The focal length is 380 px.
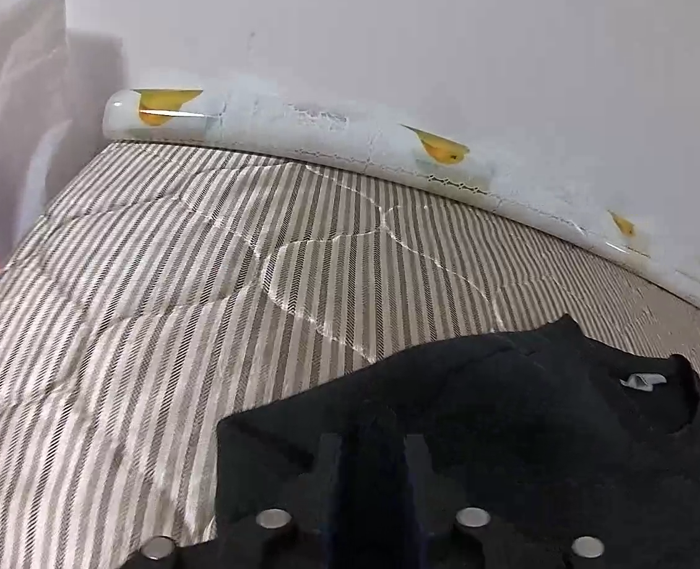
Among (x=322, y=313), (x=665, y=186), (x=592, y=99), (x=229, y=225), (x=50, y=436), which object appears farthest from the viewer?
(x=665, y=186)

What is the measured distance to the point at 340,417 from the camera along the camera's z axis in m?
0.133

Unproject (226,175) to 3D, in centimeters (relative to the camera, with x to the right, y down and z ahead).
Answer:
(-9.3, -8.4, 26.9)

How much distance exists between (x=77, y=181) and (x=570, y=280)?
421mm

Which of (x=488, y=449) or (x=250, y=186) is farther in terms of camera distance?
(x=250, y=186)

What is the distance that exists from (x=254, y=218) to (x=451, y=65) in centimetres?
22.9

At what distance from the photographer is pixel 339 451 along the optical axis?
9.7 cm

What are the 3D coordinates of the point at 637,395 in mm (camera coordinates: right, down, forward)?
(198, 69, 197)

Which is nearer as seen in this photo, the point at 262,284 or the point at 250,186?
the point at 262,284

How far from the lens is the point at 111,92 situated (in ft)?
0.935

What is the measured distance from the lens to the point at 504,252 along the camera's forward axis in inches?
11.59

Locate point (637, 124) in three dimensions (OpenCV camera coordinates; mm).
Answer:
(318, -199, 311)

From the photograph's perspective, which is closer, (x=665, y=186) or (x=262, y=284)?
(x=262, y=284)

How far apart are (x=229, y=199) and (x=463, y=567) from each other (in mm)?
250

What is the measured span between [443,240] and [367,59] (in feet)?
0.594

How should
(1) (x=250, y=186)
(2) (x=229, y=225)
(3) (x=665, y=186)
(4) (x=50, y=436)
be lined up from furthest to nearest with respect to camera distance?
(3) (x=665, y=186), (1) (x=250, y=186), (2) (x=229, y=225), (4) (x=50, y=436)

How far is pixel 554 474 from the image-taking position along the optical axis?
0.135m

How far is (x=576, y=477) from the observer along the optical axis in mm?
135

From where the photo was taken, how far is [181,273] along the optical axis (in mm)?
196

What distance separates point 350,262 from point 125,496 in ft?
0.582

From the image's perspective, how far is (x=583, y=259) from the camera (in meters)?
0.341

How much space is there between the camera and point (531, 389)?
162 mm

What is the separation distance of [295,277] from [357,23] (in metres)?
0.240
